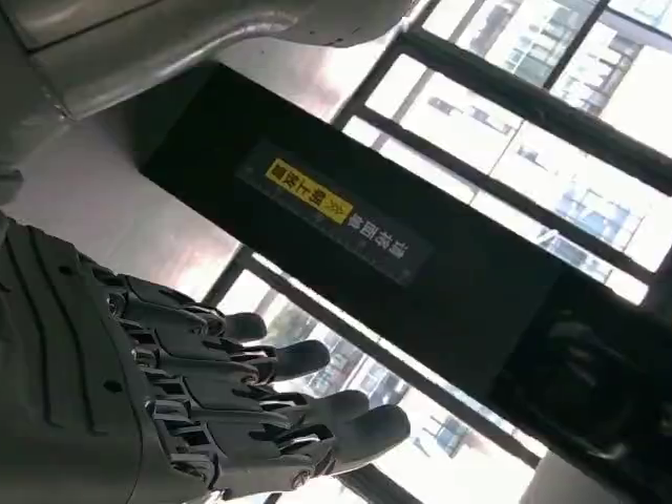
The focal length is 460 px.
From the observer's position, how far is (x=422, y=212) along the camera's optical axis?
1.412ft

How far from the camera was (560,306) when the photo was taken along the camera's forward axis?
0.40 m

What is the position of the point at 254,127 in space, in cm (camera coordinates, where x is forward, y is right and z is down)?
(45.5, -8.3, -12.6)

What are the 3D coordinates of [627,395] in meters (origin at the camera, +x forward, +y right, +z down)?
(0.383, 0.239, 0.118)

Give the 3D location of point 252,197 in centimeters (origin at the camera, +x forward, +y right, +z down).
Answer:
(44.3, -8.3, -5.3)

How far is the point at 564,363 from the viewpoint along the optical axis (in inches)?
15.46

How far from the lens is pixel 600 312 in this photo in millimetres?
399

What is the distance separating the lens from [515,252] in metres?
0.42

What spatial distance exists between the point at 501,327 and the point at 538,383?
5.5 centimetres

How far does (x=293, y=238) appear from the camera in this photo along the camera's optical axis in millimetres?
433

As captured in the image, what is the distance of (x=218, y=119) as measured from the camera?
460 mm

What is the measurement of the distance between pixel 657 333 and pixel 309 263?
0.30 meters

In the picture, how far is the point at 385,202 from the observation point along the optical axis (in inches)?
17.07

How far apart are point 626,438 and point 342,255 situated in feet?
0.91

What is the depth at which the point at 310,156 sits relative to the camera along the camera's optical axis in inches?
17.57

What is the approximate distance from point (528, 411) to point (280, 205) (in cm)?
28.5

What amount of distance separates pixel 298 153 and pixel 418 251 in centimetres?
15.0

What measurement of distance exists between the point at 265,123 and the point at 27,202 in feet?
0.74
